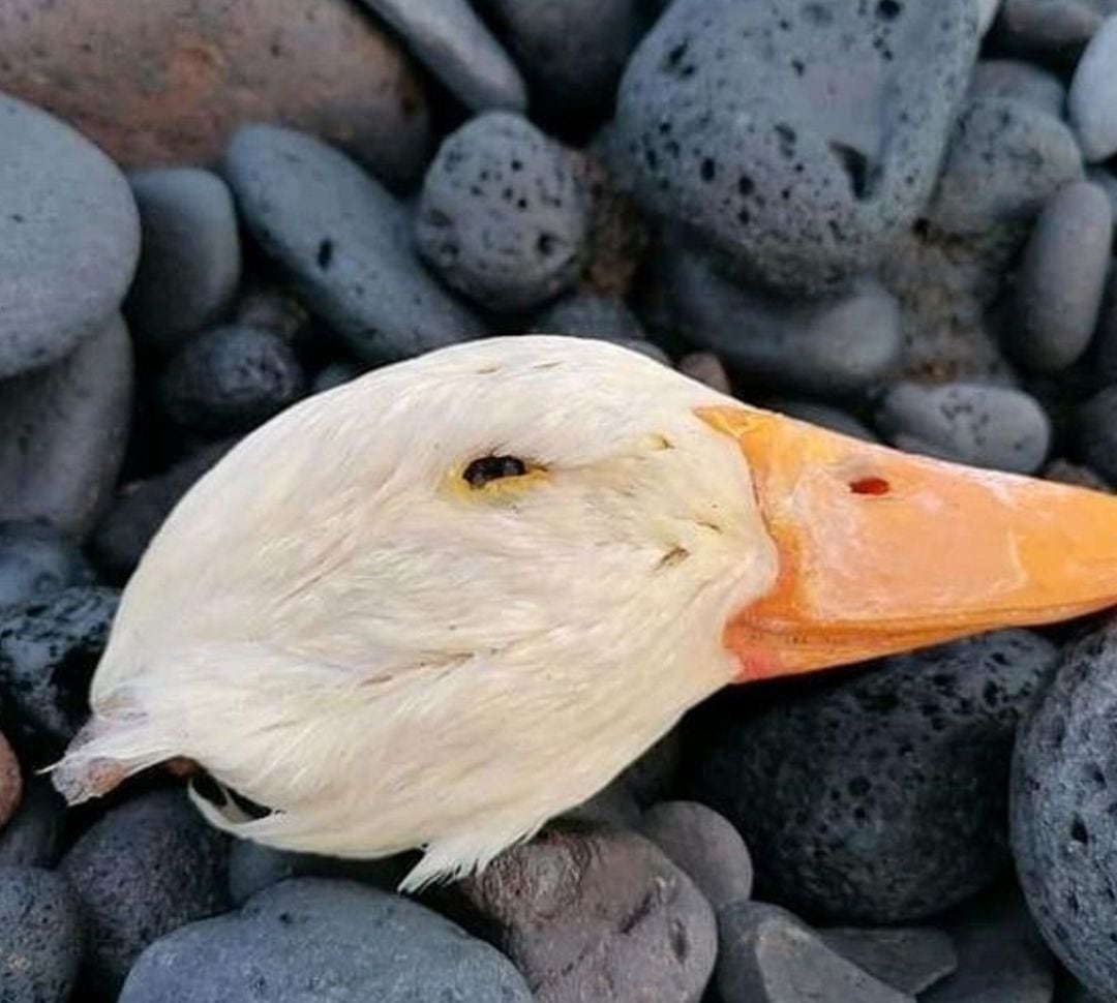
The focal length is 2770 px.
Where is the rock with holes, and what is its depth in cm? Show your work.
Pixel: (877, 781)
Edges: (750, 845), (1051, 670)
Apparent span = √((1051 - 750)² + (845 - 670)²) = 348 px
Physical span ≈ 5.6 cm
Depth = focal length × physical span / apparent span = 2770 × 5.6 / 348 = 44.6 cm
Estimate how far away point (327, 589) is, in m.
0.40
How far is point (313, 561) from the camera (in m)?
0.40
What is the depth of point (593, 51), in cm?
54.3
